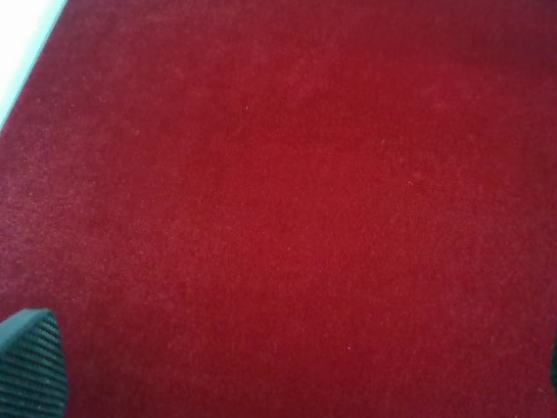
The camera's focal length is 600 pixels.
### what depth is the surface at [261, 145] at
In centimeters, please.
Roughly 44.5 centimetres from the viewpoint.

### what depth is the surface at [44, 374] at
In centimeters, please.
Roughly 11.2 centimetres from the viewpoint.

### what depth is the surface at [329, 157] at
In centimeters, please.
Roughly 43.8 centimetres from the viewpoint.

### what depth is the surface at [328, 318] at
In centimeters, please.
Roughly 37.1 centimetres from the viewpoint.

